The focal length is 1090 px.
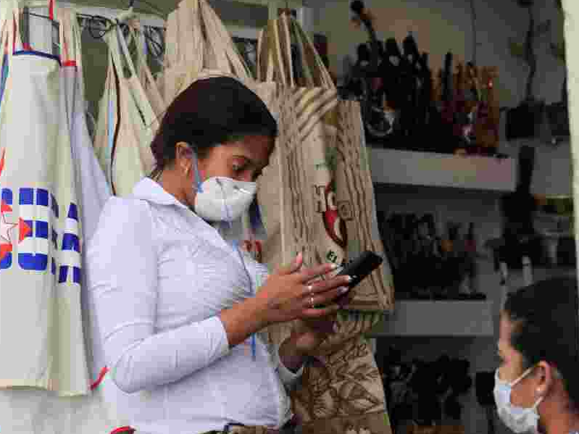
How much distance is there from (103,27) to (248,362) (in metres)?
1.37

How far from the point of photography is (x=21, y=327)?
8.69 ft

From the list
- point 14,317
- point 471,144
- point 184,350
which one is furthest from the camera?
point 471,144

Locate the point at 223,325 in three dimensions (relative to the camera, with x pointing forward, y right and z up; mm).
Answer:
(2058, -125, -206)

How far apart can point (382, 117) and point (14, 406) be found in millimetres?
1973

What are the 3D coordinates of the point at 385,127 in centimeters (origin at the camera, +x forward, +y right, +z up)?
(415, 37, 34)

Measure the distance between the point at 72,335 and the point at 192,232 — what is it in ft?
2.27

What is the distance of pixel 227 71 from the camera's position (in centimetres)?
306

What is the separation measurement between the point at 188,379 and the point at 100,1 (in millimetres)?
1496

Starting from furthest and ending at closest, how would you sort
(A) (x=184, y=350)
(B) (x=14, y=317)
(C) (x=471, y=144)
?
(C) (x=471, y=144) → (B) (x=14, y=317) → (A) (x=184, y=350)

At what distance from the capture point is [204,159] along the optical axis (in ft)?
7.44

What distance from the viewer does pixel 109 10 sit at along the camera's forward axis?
3.16 metres

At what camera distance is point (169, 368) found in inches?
79.2

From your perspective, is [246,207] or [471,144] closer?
[246,207]

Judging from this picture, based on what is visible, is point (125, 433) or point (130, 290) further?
point (125, 433)

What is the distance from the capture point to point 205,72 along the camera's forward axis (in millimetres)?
3019

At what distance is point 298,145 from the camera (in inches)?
120

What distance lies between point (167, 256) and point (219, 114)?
1.07 ft

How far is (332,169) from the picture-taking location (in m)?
3.10

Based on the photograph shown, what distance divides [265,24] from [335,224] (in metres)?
0.75

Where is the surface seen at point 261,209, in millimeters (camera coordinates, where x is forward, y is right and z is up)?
(2979, -76, 22)

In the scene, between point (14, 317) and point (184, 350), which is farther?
point (14, 317)

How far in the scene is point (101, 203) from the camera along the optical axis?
2.90 meters
